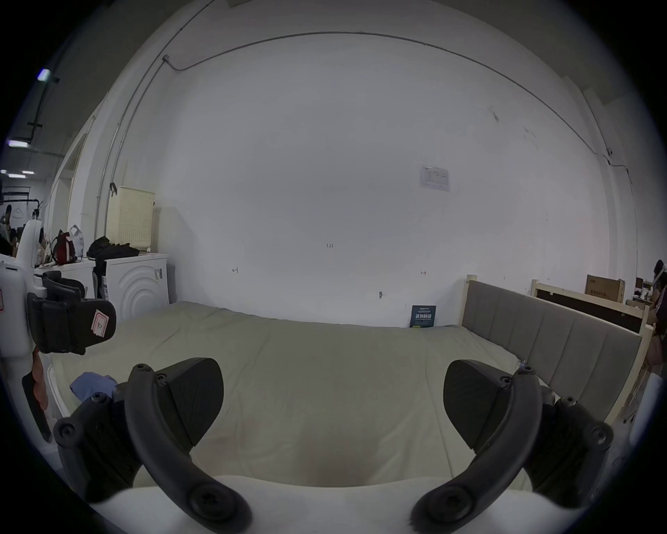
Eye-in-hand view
Operator: From this vantage point, how far off is pixel 297,289? Tell me briefly.
Robot: Close to 123.4 centimetres.
Operator: Judge whether pixel 182,212 lies more than 300 centimetres away from the camera. (Y/N)
Robot: N
Operator: I want to know how far pixel 277,367 is from the camera. Tell me briefly.
Robot: Depth: 64.4 centimetres.
